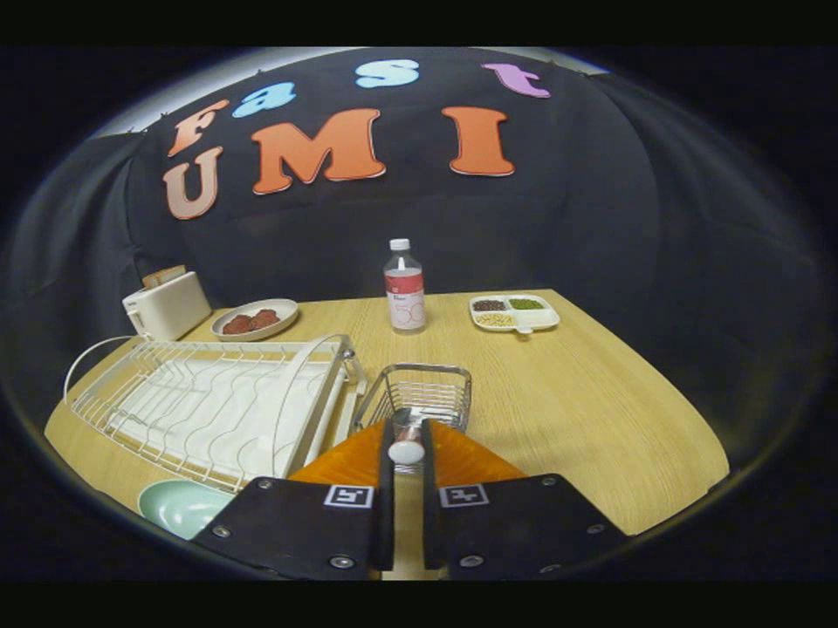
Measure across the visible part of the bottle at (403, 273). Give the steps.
Physical size ≈ 16.5 cm
Endpoints: (400, 238), (408, 333)
Size in the image = √((408 − 400)² + (333 − 238)²) = 95 px
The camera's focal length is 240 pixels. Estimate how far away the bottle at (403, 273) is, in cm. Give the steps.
Depth = focal length × physical size / size in the image = 240 × 16.5 / 95 = 41.7 cm
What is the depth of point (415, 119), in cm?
48.5
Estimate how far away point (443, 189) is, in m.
0.549
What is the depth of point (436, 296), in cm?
57.3
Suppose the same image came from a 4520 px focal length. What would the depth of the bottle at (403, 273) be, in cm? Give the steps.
Depth = focal length × physical size / size in the image = 4520 × 16.5 / 95 = 785.1 cm
